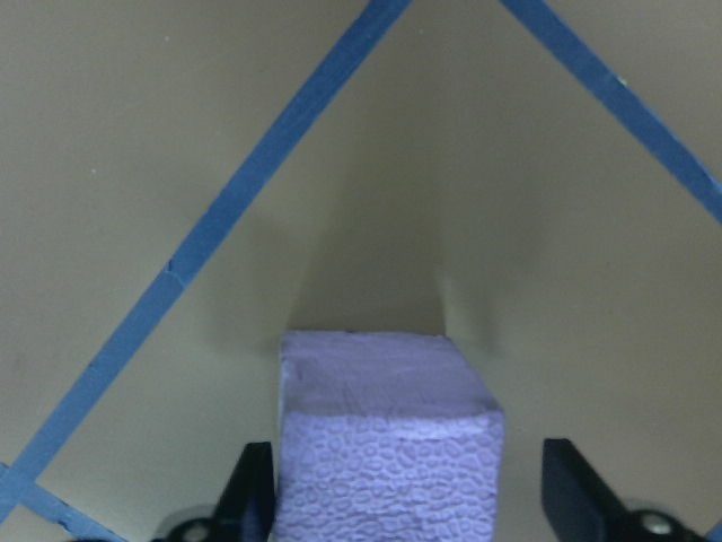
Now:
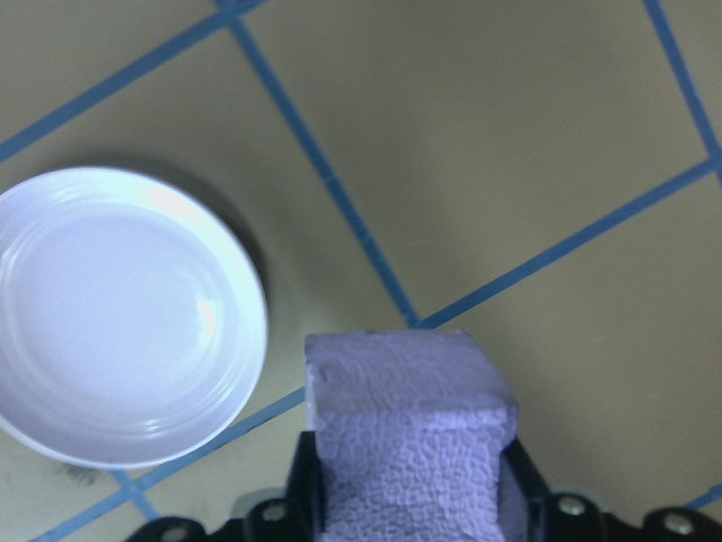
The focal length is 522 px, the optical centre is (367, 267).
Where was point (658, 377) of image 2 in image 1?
[519, 396]
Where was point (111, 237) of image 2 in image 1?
out of view
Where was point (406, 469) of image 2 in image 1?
moved
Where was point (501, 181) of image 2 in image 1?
[14, 151]
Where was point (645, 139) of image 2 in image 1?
out of view
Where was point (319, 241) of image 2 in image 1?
out of view
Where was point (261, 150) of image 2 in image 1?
out of view
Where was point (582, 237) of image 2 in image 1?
[239, 197]
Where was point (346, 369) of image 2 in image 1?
moved
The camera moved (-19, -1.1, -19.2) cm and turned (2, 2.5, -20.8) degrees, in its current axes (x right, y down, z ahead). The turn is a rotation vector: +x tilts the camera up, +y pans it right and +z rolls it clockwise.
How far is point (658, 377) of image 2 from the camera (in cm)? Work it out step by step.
Match in image 1: (519, 396)
Lens distortion: small
Corrected for the turn = (519, 396) rotated by (-2, -2.5, 20.8) degrees = (438, 456)
Disparity in x = 438 - 658 = -220 px
Pixels from centre = 438 - 367 = 71 px
Depth = (focal length × move right - pixels from centre × move ahead) / disparity = (522 × (-19) - 71 × (-19.2)) / (-220) = (-9918 - (-1363.2)) / (-220) = -8554.8 / (-220) = 38.9 cm
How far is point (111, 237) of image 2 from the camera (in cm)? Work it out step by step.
Match in image 1: out of view, so can't triangulate
Depth by eye ≈ 34.1 cm
